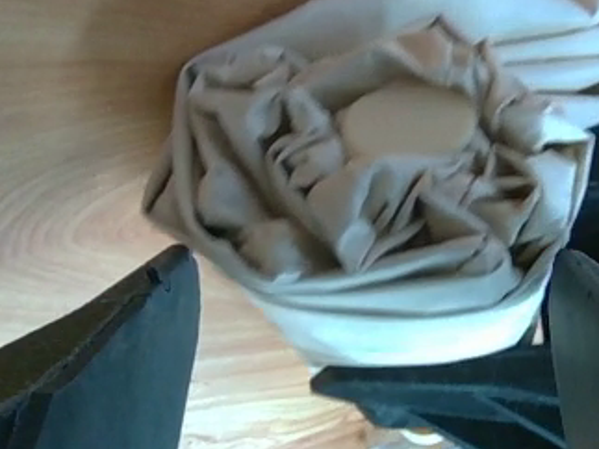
How far off is the spot at (366, 86) from whoever took this picture? In centimeters, please. No need to be exact.
=> 15 cm
How far away does the spot at (325, 149) sit from the point where this was shot? In centimeters, please. No need to be exact.
=> 15 cm
If you stretched a string from the spot at (325, 149) straight to the spot at (544, 182), how long would it be? In centimeters, please. No need to be exact.
=> 4 cm
Please report the distance between the lens and the spot at (401, 359). In centimeters, please. No need to be exact.
=> 17 cm
In this picture, how far from the camera is the spot at (544, 182)? In centimeters, please. No need to be exact.
=> 15 cm
Of the spot at (47, 401) and the spot at (364, 117), which has the smaller depth?
=> the spot at (47, 401)
Please tell me the depth of the spot at (399, 383) as seen from the camera. In centimeters, please. No need to be exact.
=> 18 cm
